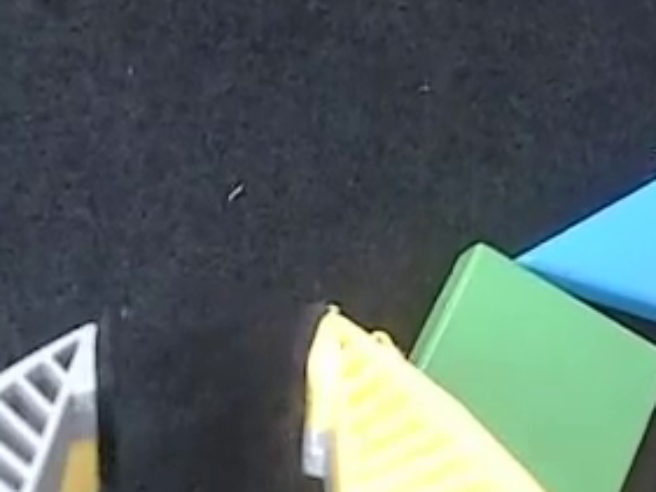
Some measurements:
depth of the light blue triangle @ (647, 246)
(Unit: centimeters) 18.2 cm
Depth reading at the green square @ (545, 383) in centimeters? 16.6 cm
Please compute the straight-line distance between the light blue triangle @ (647, 246) and point (601, 378). (Unit: centimeters) 2.6 cm
Is it point (31, 476) or point (484, 420) that's closer to the camera? point (31, 476)
Give the depth of point (288, 465) relative to the camera. (Unit: centimeters) 16.3 cm
Is point (1, 299) out past 7 cm from the camera? yes
